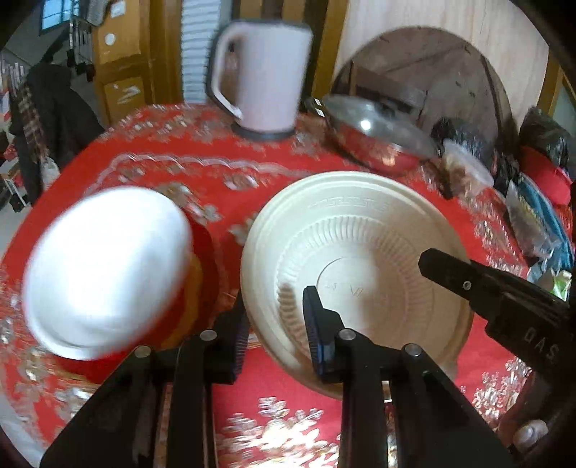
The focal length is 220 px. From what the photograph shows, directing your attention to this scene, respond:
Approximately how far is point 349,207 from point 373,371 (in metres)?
0.125

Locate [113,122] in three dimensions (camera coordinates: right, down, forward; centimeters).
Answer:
(-87.6, -60.7, 83.0)

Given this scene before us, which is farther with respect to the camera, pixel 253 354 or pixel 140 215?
pixel 253 354

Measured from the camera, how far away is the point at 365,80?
648mm

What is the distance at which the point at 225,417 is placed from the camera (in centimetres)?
13.6

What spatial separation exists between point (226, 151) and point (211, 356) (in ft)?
1.171

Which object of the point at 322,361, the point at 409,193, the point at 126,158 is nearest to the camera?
the point at 322,361

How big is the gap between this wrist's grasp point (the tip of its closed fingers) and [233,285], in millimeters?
96

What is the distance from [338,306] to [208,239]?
4.73 inches

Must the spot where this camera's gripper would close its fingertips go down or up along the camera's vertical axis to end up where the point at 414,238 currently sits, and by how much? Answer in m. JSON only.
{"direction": "up", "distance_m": 0.033}

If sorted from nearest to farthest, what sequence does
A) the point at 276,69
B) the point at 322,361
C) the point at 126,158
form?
the point at 322,361 < the point at 276,69 < the point at 126,158

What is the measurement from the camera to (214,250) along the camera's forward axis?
7.30 inches

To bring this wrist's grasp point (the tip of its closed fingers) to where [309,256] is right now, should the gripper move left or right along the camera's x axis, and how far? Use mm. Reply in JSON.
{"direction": "right", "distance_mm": 23}

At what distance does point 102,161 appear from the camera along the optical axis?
0.327 m

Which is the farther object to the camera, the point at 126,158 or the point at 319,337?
the point at 126,158

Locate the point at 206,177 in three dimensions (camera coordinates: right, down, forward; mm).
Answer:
(-105, -87, 311)

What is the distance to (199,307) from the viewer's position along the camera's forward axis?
14.2cm

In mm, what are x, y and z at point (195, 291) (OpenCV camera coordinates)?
(-55, 38, 140)

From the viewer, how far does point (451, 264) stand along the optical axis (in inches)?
4.05

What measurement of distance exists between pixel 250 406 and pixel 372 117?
55.6cm

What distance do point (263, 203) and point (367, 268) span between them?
0.171 meters

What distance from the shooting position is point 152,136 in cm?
38.8

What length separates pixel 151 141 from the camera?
14.69 inches

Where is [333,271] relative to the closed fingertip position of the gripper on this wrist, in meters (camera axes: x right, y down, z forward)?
(0.041, -0.009, 0.024)

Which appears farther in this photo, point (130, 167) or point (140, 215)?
point (130, 167)

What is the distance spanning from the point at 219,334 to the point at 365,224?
0.131 metres

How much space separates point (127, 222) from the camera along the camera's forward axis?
0.153 meters
